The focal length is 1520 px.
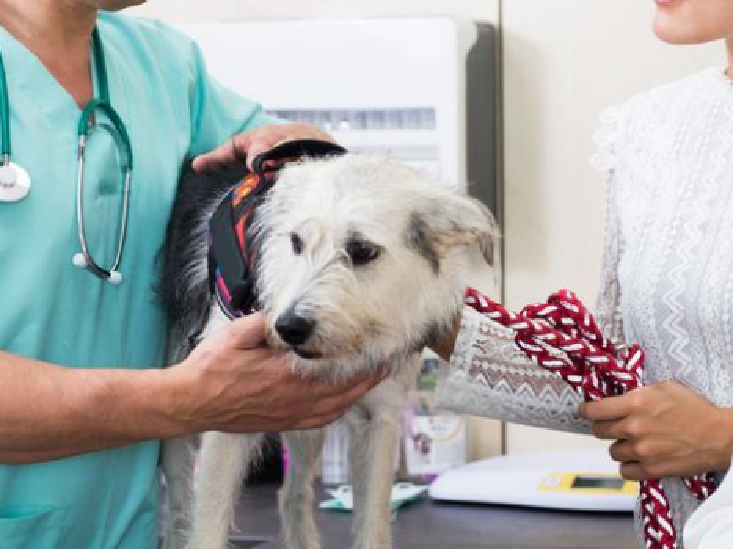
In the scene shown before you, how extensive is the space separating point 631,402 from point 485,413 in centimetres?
19

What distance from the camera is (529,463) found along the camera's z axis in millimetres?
2548

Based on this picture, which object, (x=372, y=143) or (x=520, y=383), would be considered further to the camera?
(x=372, y=143)

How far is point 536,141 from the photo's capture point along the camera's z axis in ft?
8.63

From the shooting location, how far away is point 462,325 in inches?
64.0

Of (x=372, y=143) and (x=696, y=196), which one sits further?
(x=372, y=143)

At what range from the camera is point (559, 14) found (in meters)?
2.59

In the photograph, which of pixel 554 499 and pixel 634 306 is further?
pixel 554 499

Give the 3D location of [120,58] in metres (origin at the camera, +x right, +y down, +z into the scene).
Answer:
(-0.28, -0.24, 1.75)

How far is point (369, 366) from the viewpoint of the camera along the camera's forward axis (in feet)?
5.07

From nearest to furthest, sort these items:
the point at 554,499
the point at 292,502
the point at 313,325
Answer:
the point at 313,325 < the point at 292,502 < the point at 554,499

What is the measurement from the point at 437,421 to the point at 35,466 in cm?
115

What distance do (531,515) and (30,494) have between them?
0.98 m

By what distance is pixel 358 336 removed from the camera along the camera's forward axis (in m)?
1.50

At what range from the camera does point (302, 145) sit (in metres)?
1.68

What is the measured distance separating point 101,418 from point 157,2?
5.01ft

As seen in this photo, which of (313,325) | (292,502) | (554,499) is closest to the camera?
(313,325)

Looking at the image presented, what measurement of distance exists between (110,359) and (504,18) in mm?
1231

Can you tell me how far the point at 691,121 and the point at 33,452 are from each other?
78 centimetres

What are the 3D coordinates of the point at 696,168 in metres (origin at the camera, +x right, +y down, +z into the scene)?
(0.36, -0.12, 1.64)

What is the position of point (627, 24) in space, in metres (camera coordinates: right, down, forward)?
(0.44, -0.42, 2.55)

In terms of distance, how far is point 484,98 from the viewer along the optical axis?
2601mm

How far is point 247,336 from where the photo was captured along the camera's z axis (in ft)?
4.78
